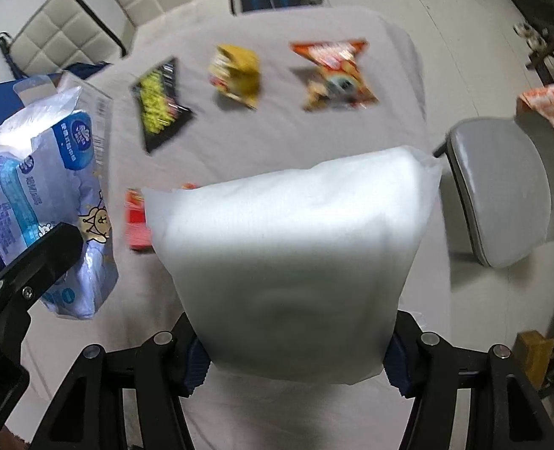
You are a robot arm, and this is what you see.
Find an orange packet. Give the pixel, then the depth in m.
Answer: (336, 75), 0.234 metres
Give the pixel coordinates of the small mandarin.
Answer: not in view
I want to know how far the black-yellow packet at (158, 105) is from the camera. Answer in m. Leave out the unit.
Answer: 0.295
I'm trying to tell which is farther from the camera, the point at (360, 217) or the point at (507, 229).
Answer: point at (507, 229)
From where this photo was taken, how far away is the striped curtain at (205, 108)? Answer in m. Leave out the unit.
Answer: striped curtain not found
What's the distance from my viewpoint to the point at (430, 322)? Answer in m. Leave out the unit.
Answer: 0.245
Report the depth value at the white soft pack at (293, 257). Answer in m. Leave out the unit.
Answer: 0.070
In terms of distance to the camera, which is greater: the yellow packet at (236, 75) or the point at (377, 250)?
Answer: yellow packet at (236, 75)
